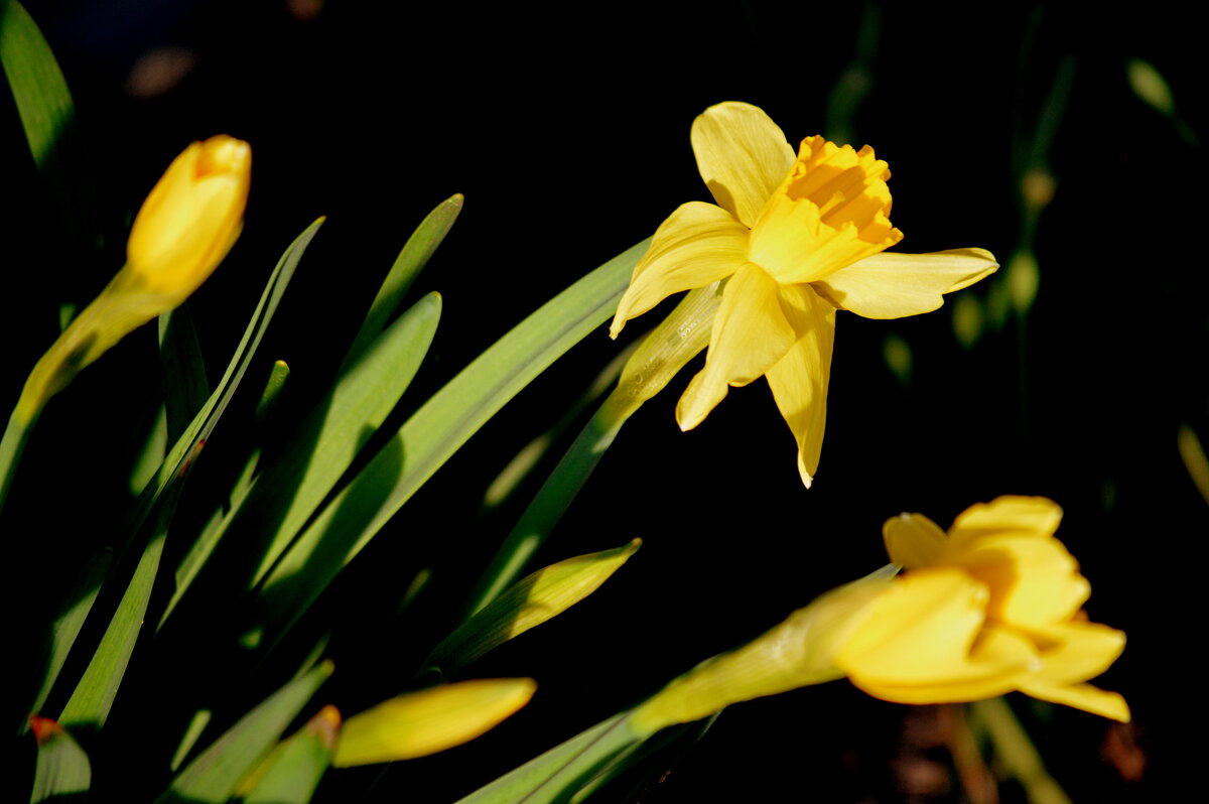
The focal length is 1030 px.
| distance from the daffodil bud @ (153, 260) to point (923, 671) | 121 mm |
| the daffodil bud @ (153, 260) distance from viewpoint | 144 mm |
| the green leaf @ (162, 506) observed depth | 176 mm |
